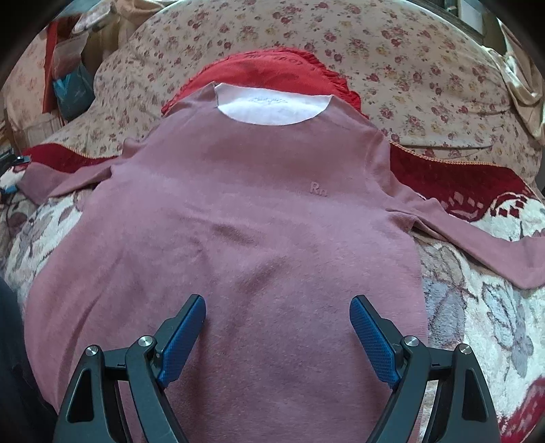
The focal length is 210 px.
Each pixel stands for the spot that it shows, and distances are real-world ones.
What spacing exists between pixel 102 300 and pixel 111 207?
112 millimetres

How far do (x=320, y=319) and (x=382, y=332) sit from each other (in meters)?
0.052

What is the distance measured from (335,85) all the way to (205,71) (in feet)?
0.811

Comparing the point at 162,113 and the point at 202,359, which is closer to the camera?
the point at 202,359

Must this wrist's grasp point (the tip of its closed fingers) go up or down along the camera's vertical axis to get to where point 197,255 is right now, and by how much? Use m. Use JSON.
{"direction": "up", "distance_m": 0.026}

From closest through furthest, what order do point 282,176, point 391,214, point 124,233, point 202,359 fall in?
point 202,359, point 124,233, point 391,214, point 282,176

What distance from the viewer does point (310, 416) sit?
0.085 metres

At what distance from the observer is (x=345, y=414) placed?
8.3cm

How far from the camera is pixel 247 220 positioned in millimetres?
183

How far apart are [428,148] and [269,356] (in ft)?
1.487

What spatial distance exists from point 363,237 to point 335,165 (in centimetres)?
10.8

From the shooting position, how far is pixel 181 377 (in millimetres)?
93

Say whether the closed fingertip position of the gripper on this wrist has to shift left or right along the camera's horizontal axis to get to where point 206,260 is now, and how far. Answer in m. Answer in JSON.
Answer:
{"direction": "left", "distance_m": 0.051}

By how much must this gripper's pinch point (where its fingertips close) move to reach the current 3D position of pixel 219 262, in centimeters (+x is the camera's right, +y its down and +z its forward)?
(-4.1, -2.1, 1.9)

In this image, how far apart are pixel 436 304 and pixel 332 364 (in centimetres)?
10.5

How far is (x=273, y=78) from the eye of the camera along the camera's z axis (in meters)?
0.264

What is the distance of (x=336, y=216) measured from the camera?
19.9 centimetres

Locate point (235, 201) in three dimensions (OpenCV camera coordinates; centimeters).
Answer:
(-3.8, -3.9, 20.2)

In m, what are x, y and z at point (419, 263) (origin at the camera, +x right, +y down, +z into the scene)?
(0.128, 0.019, 0.152)

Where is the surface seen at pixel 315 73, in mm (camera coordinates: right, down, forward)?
(70, -284, 266)

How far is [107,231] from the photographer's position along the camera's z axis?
0.526ft

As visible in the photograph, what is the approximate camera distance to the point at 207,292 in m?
0.131

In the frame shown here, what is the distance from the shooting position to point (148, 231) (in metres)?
0.166

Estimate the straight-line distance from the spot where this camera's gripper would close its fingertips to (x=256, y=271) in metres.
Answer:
0.026

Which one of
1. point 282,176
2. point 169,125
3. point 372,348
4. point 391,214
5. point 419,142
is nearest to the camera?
point 372,348

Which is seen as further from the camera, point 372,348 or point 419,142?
point 419,142

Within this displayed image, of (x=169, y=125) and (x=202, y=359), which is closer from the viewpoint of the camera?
(x=202, y=359)
